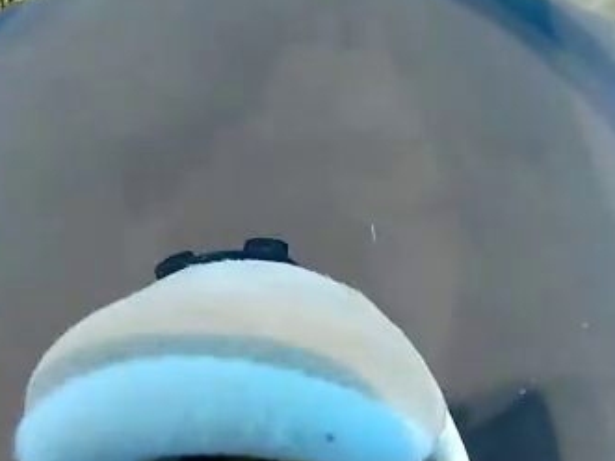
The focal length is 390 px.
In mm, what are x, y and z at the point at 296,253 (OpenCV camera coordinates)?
(-4, 9, 155)

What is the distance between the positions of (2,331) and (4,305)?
12 mm

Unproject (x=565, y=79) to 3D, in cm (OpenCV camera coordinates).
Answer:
(17.9, -11.2, 21.6)

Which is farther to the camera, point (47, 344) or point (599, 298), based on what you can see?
point (599, 298)

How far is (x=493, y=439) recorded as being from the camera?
0.440ft

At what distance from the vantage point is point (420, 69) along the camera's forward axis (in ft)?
0.649

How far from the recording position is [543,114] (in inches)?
7.81

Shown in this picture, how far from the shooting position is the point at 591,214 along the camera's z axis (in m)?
0.178

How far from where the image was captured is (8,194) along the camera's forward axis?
0.157 metres

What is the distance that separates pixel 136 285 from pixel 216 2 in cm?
17.5

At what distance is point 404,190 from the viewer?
0.555ft

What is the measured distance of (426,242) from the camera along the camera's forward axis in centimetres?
16.1

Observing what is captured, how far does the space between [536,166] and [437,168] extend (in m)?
0.062

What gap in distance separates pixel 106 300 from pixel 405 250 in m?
0.124

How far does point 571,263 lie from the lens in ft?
0.544

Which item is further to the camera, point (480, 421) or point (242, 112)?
point (242, 112)

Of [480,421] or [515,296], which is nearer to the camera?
[480,421]

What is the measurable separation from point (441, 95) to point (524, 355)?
0.439ft

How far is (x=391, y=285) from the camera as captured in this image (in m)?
0.154

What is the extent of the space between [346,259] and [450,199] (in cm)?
5.8

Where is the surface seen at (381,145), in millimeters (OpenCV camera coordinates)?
(34, -39, 176)
